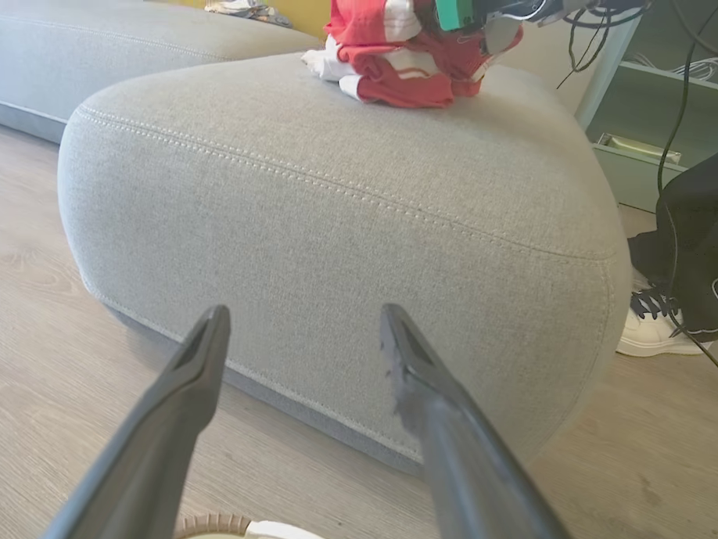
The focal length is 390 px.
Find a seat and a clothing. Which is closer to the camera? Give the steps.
Seat: at (325, 235), depth: about 29.0 cm
Clothing: at (412, 71), depth: about 34.7 cm
Compare the depths: 29.0 < 34.7
Closer to the camera: seat
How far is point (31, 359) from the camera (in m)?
0.525
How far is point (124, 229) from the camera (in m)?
0.380
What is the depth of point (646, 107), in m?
1.291
